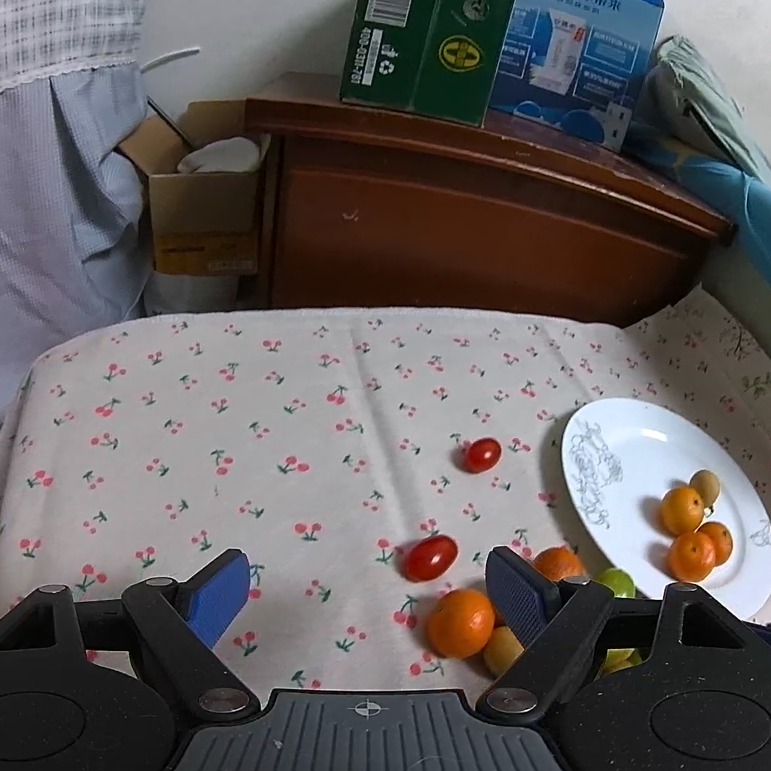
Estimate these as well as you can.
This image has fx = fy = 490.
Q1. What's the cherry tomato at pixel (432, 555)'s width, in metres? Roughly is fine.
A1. 0.02

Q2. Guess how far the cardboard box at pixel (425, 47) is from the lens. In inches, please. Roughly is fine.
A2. 11

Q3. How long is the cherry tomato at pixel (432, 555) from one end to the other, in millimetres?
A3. 30

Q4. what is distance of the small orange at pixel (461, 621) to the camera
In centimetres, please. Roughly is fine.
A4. 21

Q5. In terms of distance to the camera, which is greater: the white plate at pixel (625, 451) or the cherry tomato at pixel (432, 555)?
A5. white plate

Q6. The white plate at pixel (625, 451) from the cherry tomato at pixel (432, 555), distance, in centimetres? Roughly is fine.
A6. 20

